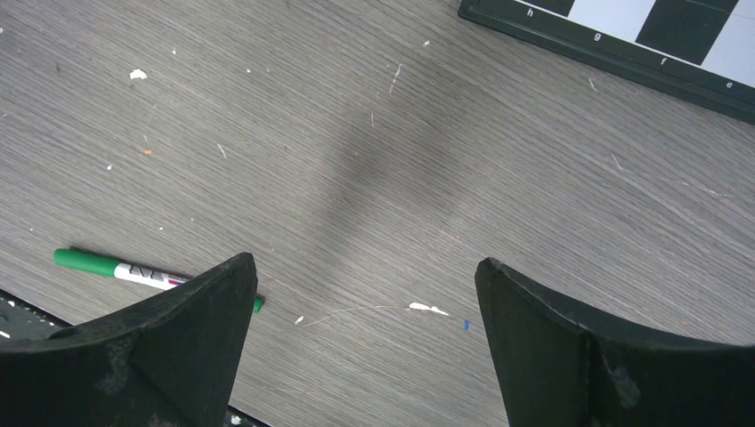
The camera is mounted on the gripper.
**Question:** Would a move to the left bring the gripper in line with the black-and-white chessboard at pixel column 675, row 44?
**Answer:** Nope

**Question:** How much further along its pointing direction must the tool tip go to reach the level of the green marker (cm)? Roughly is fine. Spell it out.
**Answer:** Six centimetres

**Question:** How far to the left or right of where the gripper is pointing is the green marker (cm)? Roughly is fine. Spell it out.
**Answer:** Left twenty centimetres

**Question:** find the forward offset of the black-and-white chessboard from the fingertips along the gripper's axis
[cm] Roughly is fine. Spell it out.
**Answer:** Ten centimetres

